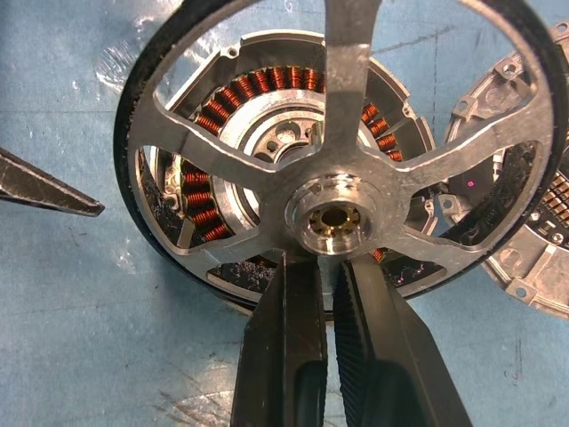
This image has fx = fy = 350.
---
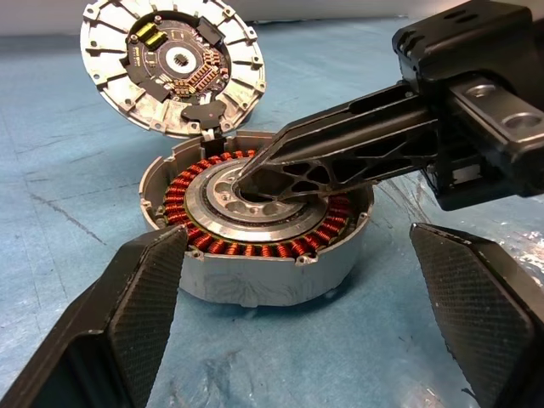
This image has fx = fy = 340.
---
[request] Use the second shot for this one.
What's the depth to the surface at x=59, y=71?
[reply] I'd estimate 335 millimetres.
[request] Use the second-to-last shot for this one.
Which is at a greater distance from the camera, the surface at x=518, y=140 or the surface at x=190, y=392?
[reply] The surface at x=190, y=392, by depth.
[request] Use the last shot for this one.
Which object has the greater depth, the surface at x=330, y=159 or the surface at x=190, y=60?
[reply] Looks like the surface at x=190, y=60.
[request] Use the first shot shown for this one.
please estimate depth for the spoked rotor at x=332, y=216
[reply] 75 millimetres, roughly.
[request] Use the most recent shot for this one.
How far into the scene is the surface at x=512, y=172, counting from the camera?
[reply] Maybe 73 millimetres.
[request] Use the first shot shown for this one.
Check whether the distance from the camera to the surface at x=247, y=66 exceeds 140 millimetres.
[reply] No
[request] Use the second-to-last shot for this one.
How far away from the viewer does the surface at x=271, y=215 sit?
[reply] It's about 75 millimetres away.
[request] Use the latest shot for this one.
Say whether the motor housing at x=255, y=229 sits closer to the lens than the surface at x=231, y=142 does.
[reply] Yes
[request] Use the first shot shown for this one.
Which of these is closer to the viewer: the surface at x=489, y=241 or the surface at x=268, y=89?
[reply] The surface at x=489, y=241, I think.
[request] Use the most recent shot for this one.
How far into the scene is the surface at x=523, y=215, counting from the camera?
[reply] That's 186 millimetres.
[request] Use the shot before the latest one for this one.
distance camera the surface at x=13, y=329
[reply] Around 118 millimetres.
